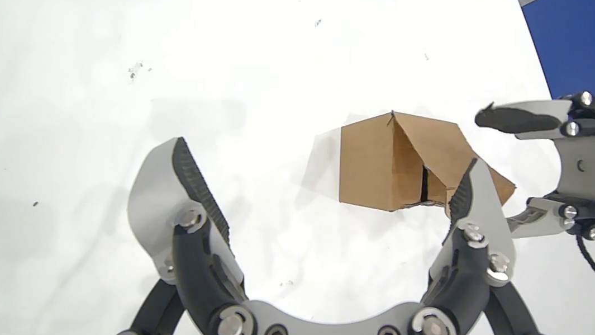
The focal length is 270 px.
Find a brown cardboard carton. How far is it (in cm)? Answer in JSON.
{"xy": [399, 160], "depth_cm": 21.5}
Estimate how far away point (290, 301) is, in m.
0.248
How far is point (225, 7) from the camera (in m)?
0.237
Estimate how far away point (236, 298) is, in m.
0.071
